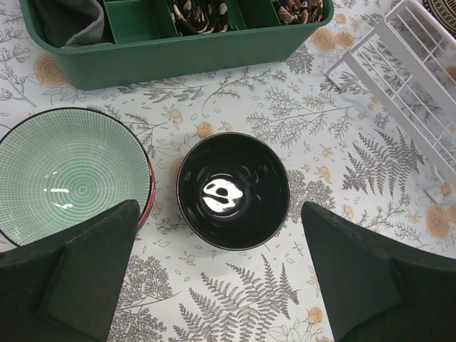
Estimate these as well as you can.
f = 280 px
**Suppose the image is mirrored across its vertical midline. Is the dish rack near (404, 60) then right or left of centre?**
Left.

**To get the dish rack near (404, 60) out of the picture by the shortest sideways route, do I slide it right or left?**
Right.

